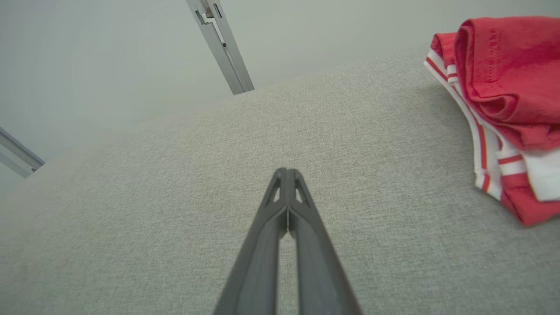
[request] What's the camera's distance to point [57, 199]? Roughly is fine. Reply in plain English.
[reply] Seen from the camera, point [57, 199] lies at a depth of 34 cm.
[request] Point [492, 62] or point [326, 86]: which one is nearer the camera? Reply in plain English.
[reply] Out of point [492, 62] and point [326, 86], closest to the camera is point [492, 62].
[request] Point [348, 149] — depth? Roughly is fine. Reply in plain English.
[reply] Point [348, 149] lies at roughly 21 cm from the camera.
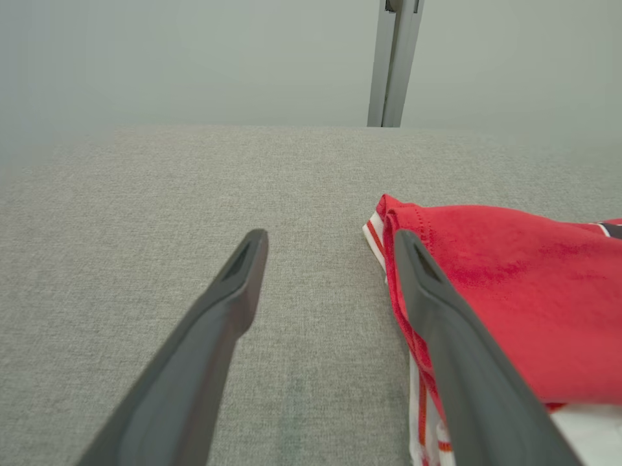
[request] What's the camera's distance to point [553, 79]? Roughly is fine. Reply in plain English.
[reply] Seen from the camera, point [553, 79] lies at a depth of 63 cm.
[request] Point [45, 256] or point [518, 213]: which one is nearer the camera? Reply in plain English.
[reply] Out of point [45, 256] and point [518, 213], closest to the camera is point [518, 213].
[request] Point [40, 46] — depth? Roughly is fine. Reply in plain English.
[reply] Point [40, 46] lies at roughly 57 cm from the camera.
